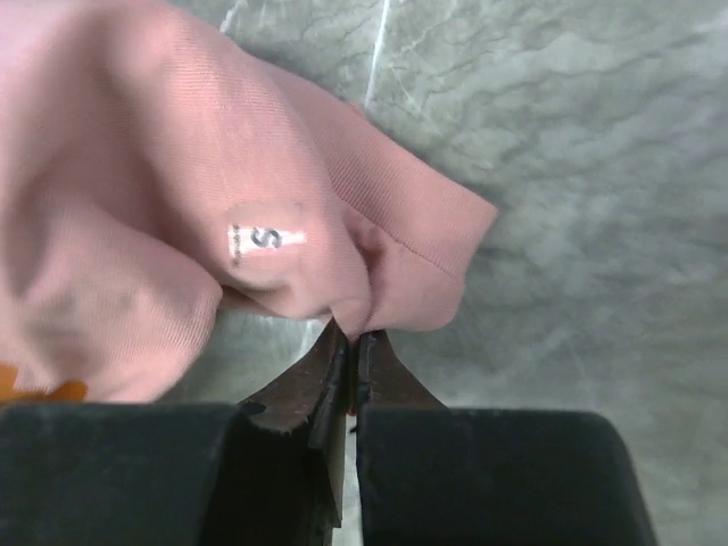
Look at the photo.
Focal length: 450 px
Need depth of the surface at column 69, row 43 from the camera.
10.9 centimeters

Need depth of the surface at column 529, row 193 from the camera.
13.8 centimeters

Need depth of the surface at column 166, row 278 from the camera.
12.6 centimeters

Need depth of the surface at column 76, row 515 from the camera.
2.9 centimeters

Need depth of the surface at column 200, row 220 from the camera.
13.2 centimeters

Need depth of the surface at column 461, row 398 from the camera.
15.9 centimeters

